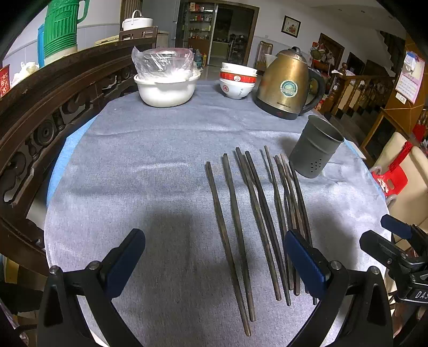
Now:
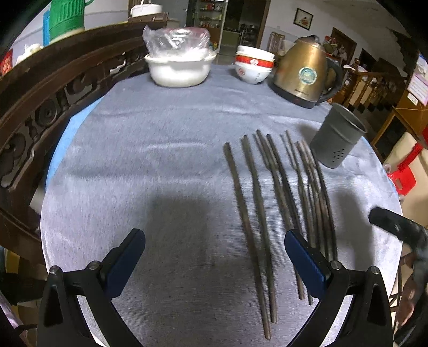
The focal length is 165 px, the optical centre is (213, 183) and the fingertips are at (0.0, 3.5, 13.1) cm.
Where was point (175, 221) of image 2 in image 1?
[163, 233]
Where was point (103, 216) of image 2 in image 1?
[101, 230]
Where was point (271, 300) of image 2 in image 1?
[248, 300]
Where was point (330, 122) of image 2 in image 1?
[306, 135]
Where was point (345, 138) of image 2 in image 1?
[321, 150]
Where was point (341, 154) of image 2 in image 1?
[319, 164]
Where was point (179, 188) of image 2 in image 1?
[165, 205]
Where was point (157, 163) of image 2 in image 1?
[146, 183]
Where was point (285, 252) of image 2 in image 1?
[261, 258]
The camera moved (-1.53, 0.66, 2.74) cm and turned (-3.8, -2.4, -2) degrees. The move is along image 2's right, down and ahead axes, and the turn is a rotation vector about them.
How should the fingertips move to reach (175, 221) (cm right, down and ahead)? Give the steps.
Same point in image 1: (163, 233)
Lens distortion: small
Without the rotation = (163, 233) rotated by (3.8, 2.4, 2) degrees = (170, 219)
Disparity in x = 170 - 175 = -5 px, too small to triangulate
Depth: about 15.9 cm
Right of the camera: about -3.8 cm
Down from the camera: about 3.9 cm
From the fingertips = (right, down, depth) - fingertips = (-3.8, 3.9, 15.9) - (0.0, 3.5, 13.1) = (-3.8, 0.4, 2.8) cm
Between the fingers? no
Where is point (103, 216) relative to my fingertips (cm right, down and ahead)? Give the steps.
Same point in image 1: (101, 230)
Lens distortion: too large to triangulate
Depth: about 14.8 cm
Right of the camera: about -12.0 cm
Down from the camera: about 3.7 cm
From the fingertips = (right, down, depth) - fingertips = (-12.0, 3.7, 14.8) - (0.0, 3.5, 13.1) = (-12.0, 0.2, 1.7) cm
Between the fingers? no
